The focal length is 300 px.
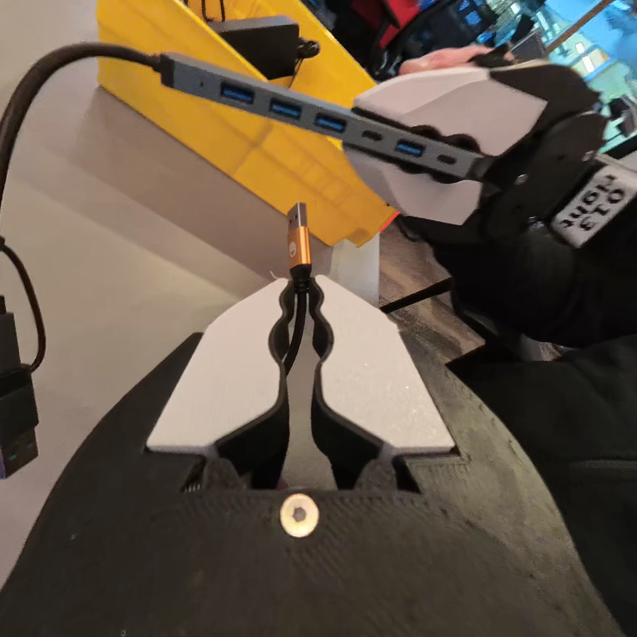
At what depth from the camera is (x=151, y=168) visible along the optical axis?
0.245m

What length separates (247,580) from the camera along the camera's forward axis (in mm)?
44

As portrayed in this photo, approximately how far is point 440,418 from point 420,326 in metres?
1.888

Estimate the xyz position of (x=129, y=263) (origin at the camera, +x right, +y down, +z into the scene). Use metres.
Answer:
(-0.135, -0.039, 0.207)

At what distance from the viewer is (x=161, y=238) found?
0.751 feet

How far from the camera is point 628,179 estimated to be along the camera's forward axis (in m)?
0.163

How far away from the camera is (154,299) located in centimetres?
20.9

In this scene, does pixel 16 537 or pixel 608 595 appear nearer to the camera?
pixel 16 537

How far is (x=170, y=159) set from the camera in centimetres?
26.0

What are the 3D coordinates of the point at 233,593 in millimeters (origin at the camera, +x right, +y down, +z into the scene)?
(-12, 37, 43)

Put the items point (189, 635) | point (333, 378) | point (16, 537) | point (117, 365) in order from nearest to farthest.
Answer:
point (189, 635), point (333, 378), point (16, 537), point (117, 365)

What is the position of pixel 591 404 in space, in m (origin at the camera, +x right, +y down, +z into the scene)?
(0.260, 0.081, 0.312)

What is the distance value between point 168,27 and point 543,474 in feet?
1.537

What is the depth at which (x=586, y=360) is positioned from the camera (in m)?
0.348

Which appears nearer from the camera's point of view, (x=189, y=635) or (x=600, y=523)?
(x=189, y=635)

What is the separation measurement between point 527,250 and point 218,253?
328 mm

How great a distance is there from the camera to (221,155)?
278mm

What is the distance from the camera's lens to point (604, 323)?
1.251 feet

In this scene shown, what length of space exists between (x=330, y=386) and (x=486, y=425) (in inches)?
1.39

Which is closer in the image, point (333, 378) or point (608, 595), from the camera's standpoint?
point (333, 378)

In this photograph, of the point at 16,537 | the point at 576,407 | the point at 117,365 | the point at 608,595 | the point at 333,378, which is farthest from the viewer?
the point at 576,407

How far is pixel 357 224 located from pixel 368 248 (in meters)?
0.103

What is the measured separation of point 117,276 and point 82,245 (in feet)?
0.095
